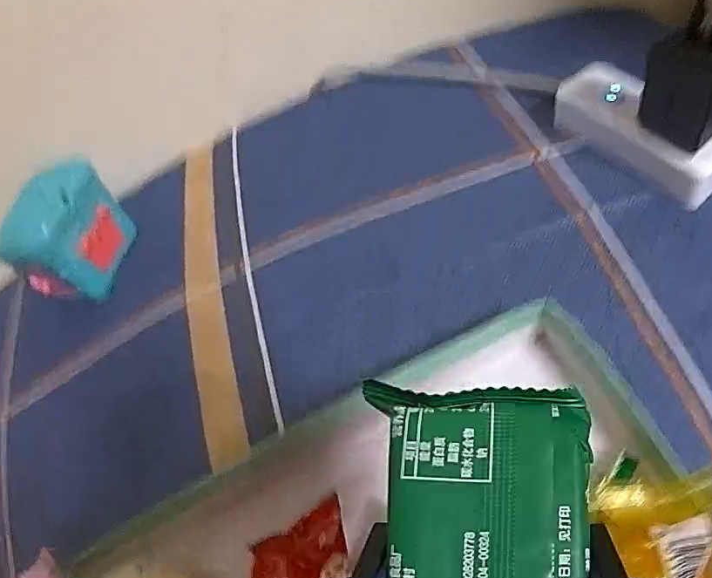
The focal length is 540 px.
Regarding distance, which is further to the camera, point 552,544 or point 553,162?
point 553,162

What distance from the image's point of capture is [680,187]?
0.271 metres

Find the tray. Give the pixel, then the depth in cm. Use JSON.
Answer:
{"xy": [544, 326], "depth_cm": 24.1}

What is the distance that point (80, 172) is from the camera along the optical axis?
0.343 meters

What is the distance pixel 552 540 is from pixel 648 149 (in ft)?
0.879

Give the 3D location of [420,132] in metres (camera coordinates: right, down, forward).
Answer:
(0.041, -0.112, 0.368)

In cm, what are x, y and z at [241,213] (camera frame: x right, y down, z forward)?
(-8.2, -5.5, 37.3)

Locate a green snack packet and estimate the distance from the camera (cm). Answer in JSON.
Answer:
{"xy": [487, 550], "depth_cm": 8.7}

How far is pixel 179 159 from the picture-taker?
0.445 metres

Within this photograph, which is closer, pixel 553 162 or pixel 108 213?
pixel 553 162

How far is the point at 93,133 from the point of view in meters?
0.400

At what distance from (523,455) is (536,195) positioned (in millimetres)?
242

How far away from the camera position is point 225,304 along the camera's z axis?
1.076 ft

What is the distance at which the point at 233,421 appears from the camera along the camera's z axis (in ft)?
0.923

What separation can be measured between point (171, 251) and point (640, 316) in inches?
12.27

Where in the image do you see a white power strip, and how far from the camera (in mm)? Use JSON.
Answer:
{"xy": [638, 134], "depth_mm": 281}

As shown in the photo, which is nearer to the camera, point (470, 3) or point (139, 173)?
point (470, 3)

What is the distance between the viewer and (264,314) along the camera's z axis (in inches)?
12.37

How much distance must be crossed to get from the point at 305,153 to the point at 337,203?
68 millimetres

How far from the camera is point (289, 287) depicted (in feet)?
1.048
